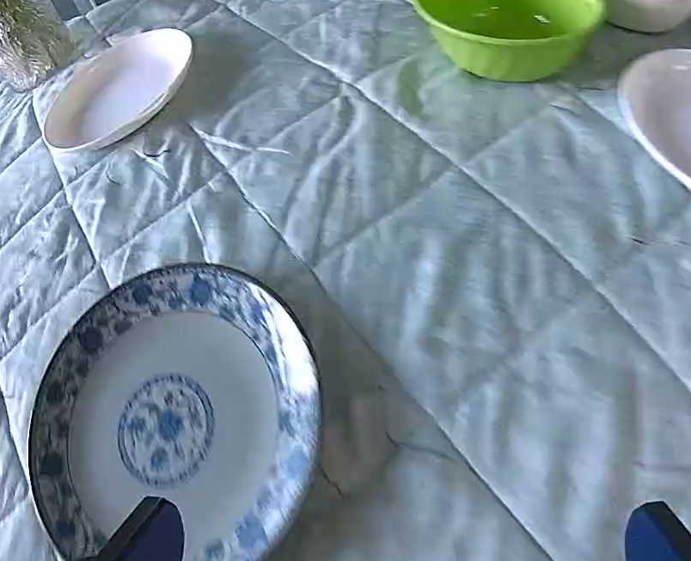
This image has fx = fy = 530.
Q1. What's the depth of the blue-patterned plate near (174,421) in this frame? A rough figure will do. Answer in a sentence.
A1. The z-distance from the camera to the blue-patterned plate near (174,421) is 10in.

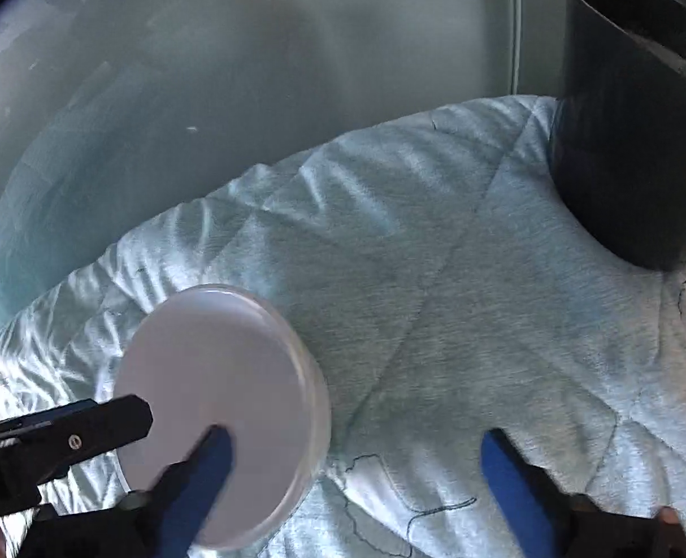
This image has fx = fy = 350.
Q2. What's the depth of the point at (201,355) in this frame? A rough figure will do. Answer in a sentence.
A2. The z-distance from the camera to the point at (201,355) is 5in.

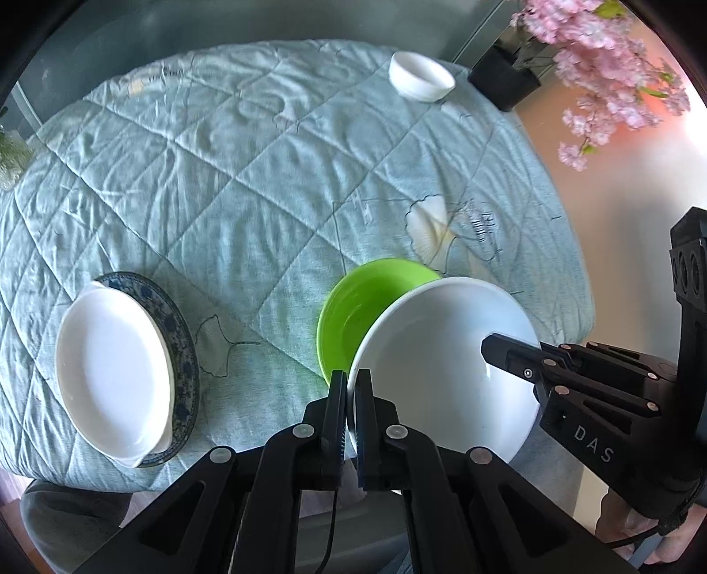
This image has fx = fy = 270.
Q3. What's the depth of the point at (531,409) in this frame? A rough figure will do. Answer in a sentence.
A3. The z-distance from the camera to the point at (531,409) is 5in.

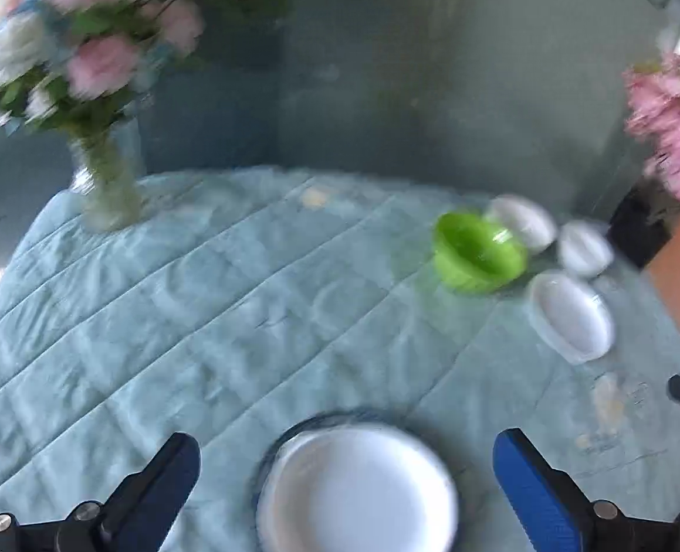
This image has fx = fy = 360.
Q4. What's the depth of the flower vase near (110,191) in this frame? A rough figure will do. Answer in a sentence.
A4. The z-distance from the camera to the flower vase near (110,191) is 16in.

